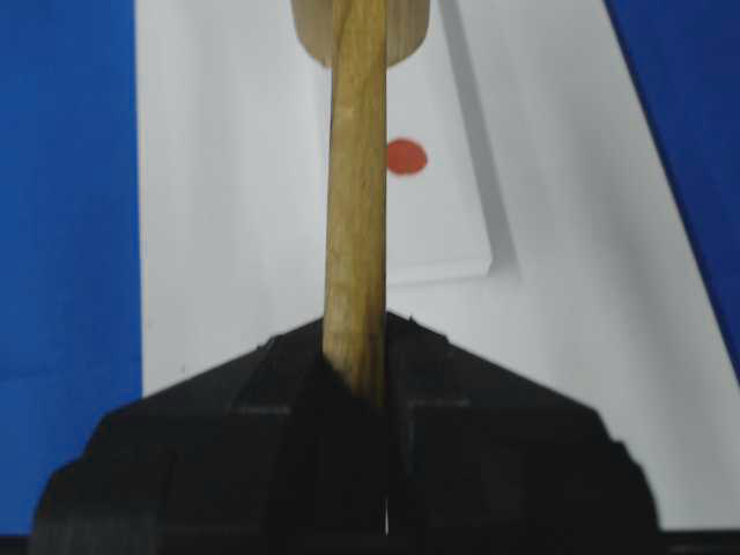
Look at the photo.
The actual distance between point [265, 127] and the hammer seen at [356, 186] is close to 215 mm.
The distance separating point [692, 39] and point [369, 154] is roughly 280 mm.
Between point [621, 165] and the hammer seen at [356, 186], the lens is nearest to the hammer seen at [356, 186].
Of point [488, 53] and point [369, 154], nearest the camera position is point [369, 154].
